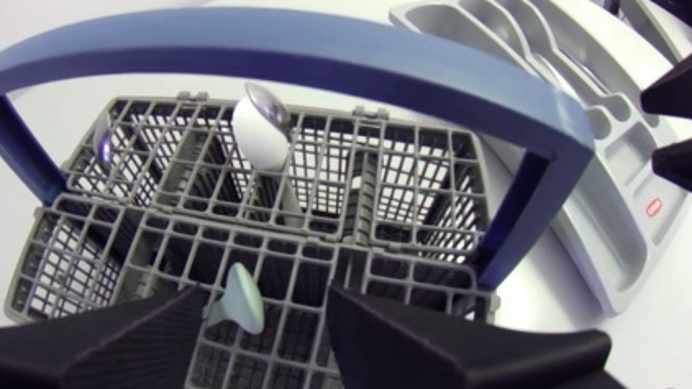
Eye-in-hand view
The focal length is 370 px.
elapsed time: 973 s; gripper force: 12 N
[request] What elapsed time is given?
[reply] The elapsed time is 973 s.
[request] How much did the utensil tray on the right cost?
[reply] Can't tell from the photo.
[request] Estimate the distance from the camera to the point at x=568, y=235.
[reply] 26.4 cm
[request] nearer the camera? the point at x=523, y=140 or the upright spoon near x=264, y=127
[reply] the point at x=523, y=140
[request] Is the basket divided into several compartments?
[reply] Yes, the basket is split into several compartments.
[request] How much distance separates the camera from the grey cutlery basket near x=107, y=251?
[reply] 13.9 cm
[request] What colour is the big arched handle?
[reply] Blue.
